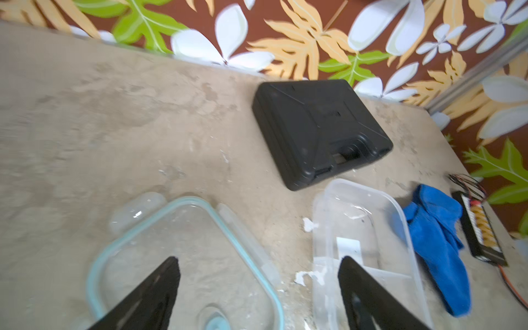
(1) Estimate the vertical offset, in the tool frame, from the end-effector axis to the lid seen at (226, 297). Answer in millimeters.
Solution: down: 150
(2) Which way to the lid seen at (226, 297) from the tool tip, left or right?
Solution: left
(3) Along the tool's pointing axis, how far past the tip is the blue cloth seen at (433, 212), in millimeters?
Solution: 212
